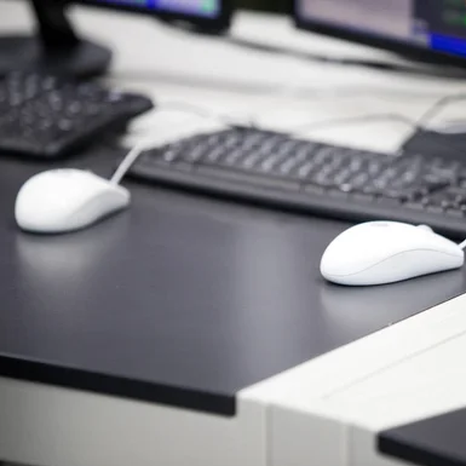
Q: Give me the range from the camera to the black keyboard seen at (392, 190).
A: approximately 5.5 feet
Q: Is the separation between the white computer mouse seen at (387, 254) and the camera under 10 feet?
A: yes
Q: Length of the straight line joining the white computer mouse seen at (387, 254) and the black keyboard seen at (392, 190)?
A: approximately 0.5 feet
